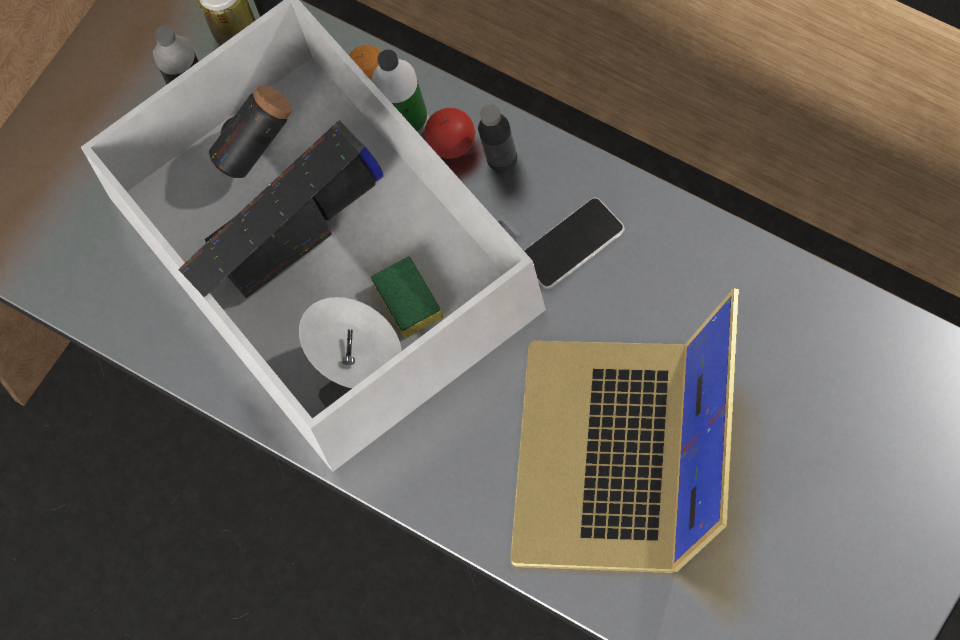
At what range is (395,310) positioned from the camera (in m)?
3.981

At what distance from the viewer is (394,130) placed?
158.67 inches

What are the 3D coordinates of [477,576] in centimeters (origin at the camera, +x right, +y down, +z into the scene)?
(-0.4, 43.3, 450.3)

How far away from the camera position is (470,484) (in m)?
3.889

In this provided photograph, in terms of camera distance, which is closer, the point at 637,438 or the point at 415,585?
the point at 637,438

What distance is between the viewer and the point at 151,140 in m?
4.103

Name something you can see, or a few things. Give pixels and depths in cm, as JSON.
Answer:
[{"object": "bolt", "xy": [348, 357], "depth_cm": 387.7}, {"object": "bottle", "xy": [497, 139], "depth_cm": 400.4}]

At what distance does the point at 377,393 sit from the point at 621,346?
0.377 metres

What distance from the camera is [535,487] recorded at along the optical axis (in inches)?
152.01

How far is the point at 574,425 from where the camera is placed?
3.893m

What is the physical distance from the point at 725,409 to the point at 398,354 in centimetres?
47.9

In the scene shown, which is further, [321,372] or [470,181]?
[470,181]

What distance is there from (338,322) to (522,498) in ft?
1.241

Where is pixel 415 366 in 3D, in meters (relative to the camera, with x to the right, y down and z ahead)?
(-0.093, 0.067, 3.843)

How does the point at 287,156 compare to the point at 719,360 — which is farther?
the point at 287,156

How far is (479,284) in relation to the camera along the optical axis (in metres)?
4.017

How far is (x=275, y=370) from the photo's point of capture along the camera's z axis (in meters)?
4.004

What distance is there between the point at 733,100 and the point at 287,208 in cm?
99.6
